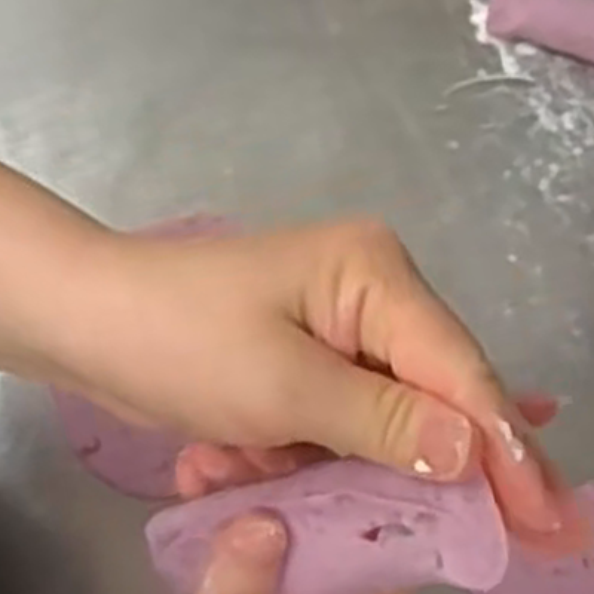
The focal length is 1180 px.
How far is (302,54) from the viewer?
69.1 centimetres

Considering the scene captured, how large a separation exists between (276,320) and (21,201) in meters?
0.09

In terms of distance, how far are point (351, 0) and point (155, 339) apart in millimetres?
444

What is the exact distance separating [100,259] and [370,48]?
1.347ft

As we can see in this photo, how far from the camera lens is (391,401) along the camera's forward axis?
0.29 meters

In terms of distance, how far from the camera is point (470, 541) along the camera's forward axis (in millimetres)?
288

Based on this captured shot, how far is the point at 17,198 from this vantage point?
1.069ft

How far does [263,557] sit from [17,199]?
118 millimetres

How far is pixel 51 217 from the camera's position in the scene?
32.2 cm

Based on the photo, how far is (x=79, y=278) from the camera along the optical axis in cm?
30.6

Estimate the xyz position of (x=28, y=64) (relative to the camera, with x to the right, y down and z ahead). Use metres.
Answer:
(-0.153, -0.132, 0.687)

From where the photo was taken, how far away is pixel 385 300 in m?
0.29

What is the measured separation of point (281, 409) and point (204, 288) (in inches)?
1.46

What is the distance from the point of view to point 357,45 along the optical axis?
2.259 feet

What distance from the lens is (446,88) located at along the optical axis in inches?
26.65

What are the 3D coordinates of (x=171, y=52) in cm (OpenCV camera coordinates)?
(-7.2, -14.0, 69.2)

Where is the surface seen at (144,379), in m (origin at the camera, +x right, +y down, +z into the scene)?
(-0.038, 0.021, 0.295)
